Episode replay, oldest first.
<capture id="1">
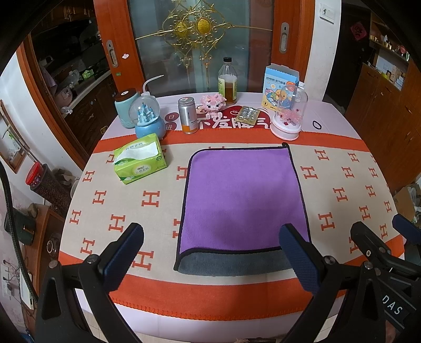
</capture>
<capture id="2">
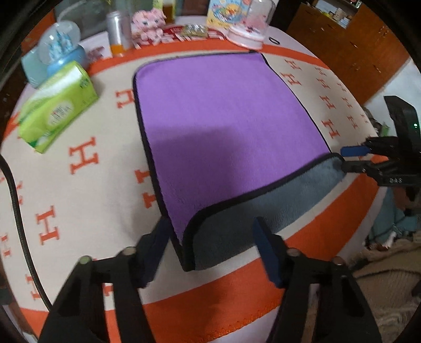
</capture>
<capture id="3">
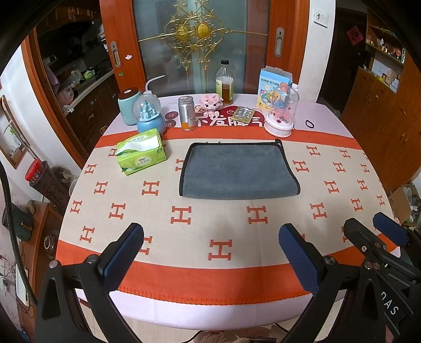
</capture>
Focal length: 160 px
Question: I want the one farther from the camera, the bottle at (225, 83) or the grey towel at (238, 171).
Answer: The bottle

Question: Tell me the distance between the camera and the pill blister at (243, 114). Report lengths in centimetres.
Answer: 58.9 centimeters

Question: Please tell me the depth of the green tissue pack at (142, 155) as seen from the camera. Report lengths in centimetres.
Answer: 40.2 centimeters

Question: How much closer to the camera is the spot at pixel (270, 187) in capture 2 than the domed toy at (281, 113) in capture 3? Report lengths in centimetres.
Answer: 28.3 centimeters

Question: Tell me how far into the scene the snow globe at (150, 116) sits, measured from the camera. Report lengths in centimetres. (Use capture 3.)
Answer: 47.4 centimeters

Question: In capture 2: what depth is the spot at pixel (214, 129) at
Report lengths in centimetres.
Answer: 19.7 centimeters

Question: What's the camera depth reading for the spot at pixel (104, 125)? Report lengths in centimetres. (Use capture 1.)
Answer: 139.5 centimeters

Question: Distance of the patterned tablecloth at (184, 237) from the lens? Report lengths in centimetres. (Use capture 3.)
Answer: 32.6 centimeters

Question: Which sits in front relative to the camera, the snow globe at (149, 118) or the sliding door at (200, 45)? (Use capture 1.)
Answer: The snow globe

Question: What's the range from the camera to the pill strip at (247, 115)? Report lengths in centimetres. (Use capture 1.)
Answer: 54.9 centimeters

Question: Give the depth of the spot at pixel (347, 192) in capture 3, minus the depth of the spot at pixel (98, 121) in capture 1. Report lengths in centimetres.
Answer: -93.6 centimeters

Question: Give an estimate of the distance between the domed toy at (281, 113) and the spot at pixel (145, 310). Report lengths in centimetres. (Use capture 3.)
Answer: 64.3 centimeters

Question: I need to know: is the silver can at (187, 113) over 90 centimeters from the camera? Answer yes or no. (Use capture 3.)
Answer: No

